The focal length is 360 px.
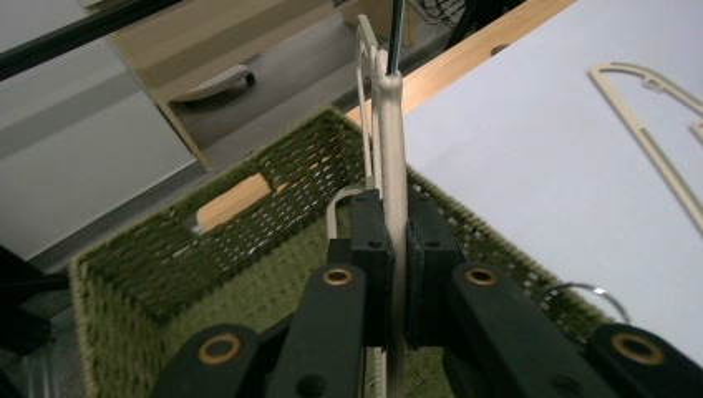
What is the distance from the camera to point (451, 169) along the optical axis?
1.391 feet

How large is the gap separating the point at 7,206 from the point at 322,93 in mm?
1216

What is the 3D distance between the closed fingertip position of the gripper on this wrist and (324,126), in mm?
259

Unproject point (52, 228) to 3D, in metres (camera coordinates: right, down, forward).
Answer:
(-1.067, 0.103, 1.269)

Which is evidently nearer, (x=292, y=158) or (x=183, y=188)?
(x=292, y=158)

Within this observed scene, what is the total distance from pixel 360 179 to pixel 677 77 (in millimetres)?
417

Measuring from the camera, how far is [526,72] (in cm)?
51.0

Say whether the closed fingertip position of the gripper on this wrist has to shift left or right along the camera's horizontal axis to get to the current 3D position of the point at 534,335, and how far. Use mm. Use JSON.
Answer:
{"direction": "right", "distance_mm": 19}

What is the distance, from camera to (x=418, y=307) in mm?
82

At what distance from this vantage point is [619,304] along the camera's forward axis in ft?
0.957

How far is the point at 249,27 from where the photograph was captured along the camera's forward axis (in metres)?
1.327

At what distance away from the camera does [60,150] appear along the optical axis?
115.4 centimetres

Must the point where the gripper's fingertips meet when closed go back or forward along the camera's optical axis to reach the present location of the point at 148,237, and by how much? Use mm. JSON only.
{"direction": "forward", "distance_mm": 198}

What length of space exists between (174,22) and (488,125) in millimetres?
1157

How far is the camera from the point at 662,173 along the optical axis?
1.183ft

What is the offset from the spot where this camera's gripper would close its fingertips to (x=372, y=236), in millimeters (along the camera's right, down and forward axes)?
(-5, 1, -29)

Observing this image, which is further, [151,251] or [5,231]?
[5,231]

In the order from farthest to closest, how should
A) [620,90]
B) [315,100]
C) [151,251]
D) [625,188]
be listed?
[315,100]
[620,90]
[625,188]
[151,251]

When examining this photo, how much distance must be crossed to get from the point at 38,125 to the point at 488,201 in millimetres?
1324

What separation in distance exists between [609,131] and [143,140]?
1373 millimetres

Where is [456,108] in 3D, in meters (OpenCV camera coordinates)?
(0.143, -0.124, 0.491)

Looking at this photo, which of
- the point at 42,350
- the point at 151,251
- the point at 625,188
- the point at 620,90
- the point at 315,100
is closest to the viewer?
the point at 151,251

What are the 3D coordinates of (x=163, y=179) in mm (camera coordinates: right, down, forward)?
(-744, -76, 1413)

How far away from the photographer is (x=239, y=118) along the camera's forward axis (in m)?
1.696

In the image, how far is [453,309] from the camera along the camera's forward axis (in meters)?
0.071

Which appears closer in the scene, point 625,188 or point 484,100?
point 625,188

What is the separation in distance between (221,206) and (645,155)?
49.6 centimetres
